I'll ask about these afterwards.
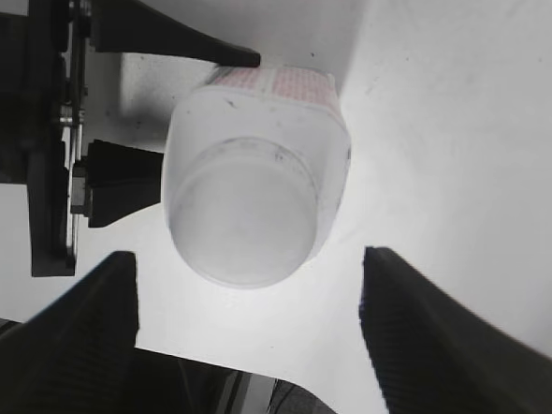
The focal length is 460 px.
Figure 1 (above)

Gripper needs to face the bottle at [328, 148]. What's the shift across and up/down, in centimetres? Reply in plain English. Move the gripper 2.3 cm right and 2.8 cm up.
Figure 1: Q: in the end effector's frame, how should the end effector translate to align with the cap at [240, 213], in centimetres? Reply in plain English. Translate 0.2 cm left and 1.9 cm up.
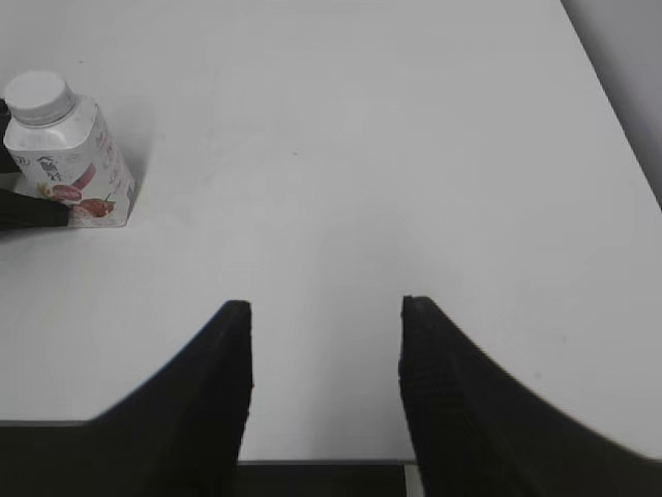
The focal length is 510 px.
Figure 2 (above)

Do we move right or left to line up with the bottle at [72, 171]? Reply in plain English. Looks like left.
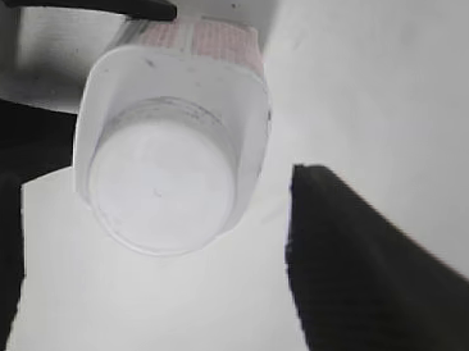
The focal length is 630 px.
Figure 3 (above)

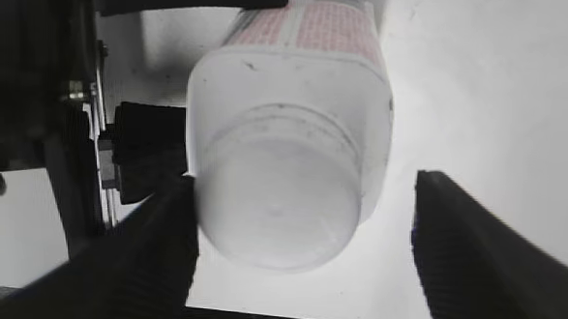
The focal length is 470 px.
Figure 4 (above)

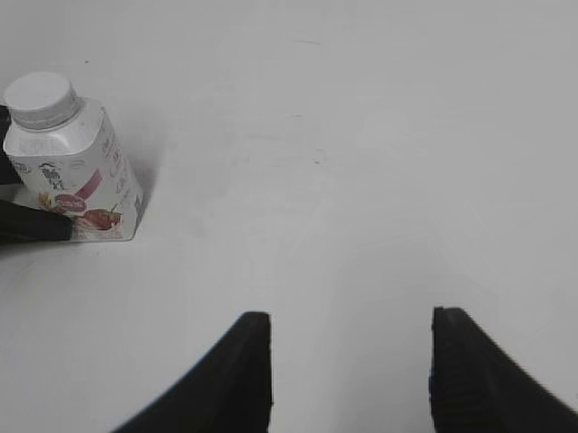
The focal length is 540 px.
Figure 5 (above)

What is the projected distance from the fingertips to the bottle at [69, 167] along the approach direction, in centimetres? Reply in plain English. 24.4 cm along the approach axis.
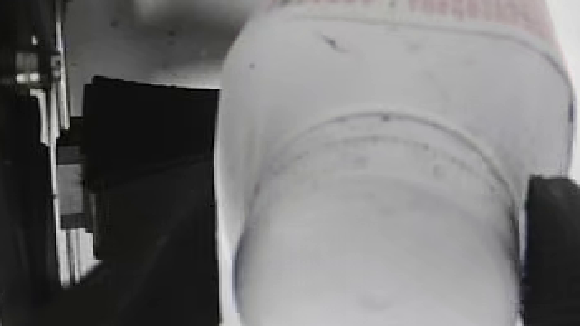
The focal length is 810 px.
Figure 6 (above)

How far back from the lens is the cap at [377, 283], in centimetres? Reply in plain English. It's 10.4 cm away.
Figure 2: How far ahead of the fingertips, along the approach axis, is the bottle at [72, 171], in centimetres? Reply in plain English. That'd be 24.8 cm.
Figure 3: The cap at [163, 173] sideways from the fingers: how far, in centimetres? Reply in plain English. It comes to 0.2 cm right.
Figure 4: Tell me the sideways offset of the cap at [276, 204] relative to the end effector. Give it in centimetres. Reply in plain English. Best guess: 0.7 cm left.
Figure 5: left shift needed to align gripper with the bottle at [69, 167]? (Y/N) Y
